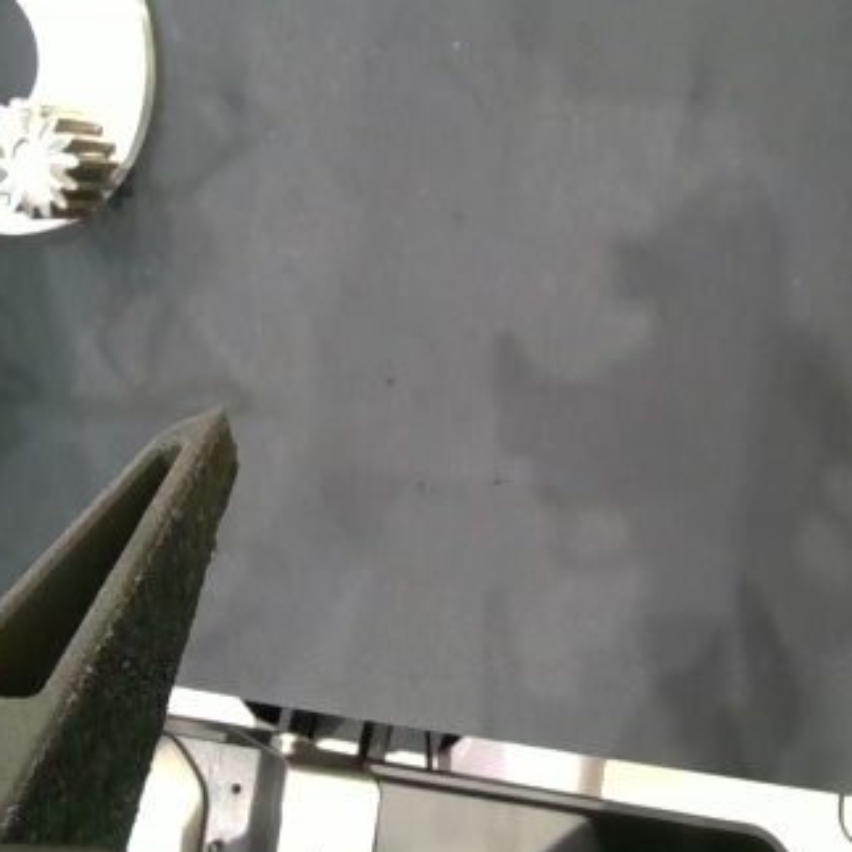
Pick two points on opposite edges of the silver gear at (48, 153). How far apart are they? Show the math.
Physical span ≈ 3.9 cm
Edges: (48, 106), (48, 217)
Span in the image = 217 − 106 = 111 px
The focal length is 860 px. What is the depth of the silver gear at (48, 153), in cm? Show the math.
Depth = focal length × physical span / span in the image = 860 × 3.9 / 111 = 30.2 cm
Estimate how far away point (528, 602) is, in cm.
35.6
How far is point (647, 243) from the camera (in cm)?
30.6
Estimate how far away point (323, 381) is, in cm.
34.7
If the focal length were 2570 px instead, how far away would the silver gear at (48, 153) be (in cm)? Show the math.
Depth = focal length × physical span / span in the image = 2570 × 3.9 / 111 = 90.3 cm
